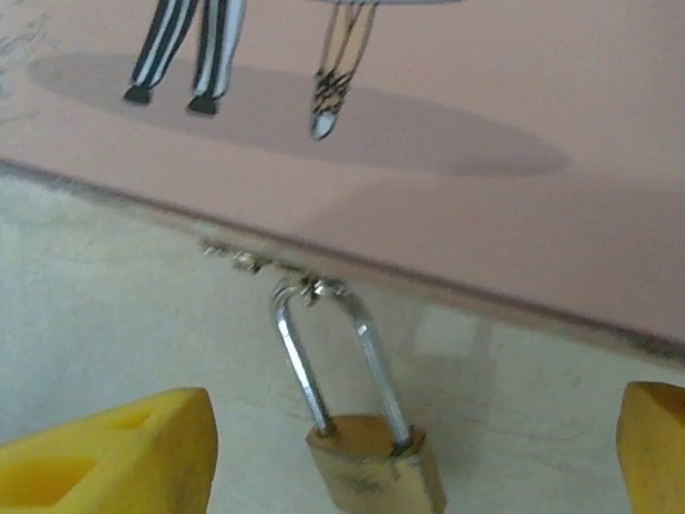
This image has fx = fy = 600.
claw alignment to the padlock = left 1 centimetre / down 5 centimetres
